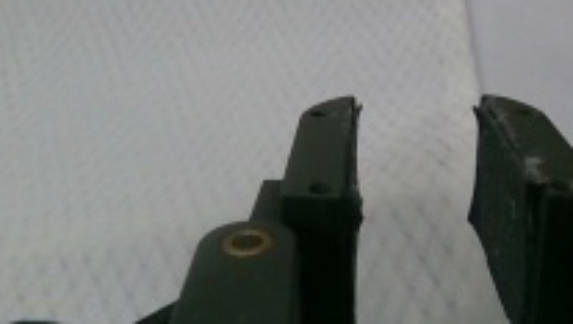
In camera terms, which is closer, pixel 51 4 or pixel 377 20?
pixel 377 20

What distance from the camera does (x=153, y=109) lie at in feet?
0.774

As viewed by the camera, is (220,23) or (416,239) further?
(220,23)

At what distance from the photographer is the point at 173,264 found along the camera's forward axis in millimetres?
188

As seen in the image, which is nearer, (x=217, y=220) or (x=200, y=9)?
(x=217, y=220)

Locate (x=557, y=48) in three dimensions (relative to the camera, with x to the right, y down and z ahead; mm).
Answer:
(102, -43, 212)

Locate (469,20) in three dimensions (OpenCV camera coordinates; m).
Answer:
(0.073, -0.057, 0.232)

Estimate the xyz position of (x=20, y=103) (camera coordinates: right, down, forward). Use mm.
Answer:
(-103, -23, 255)

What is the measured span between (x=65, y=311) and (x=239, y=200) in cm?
5.8

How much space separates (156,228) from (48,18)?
0.143 m

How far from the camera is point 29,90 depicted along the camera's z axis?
0.259 metres

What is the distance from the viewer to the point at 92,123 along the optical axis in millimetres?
238

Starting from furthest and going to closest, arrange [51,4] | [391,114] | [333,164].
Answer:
[51,4] → [391,114] → [333,164]

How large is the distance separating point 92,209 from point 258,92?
6.9 cm

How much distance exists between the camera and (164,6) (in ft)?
0.907

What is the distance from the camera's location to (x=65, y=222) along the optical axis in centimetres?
20.9

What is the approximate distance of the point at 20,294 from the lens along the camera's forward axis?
19.4 centimetres

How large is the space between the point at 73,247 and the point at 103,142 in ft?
0.146

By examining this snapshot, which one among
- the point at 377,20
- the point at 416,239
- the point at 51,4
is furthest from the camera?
the point at 51,4

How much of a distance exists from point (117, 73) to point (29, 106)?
0.116 feet

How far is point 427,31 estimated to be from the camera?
9.02 inches

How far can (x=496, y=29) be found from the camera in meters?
0.225

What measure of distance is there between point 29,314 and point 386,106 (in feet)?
0.414
